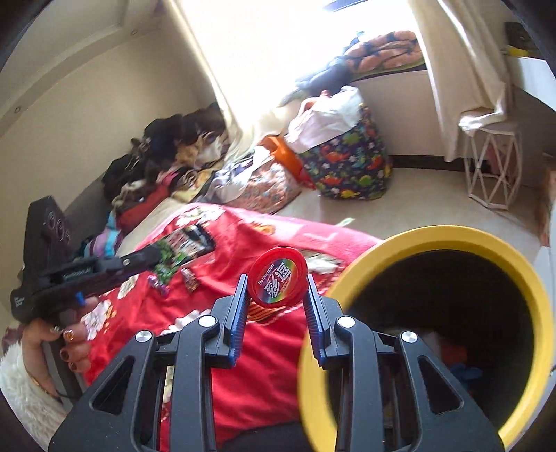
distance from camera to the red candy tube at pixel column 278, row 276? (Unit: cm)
Around 10.4 centimetres.
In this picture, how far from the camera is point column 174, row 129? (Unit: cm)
Around 150.0 centimetres.
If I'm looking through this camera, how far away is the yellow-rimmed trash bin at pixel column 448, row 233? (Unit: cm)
Around 18.1 centimetres.
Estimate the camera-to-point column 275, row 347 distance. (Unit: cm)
Around 22.1 centimetres.
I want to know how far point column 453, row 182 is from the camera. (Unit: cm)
Around 89.4 centimetres.
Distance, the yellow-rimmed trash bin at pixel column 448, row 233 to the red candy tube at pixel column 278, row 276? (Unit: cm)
Around 20.7 centimetres.
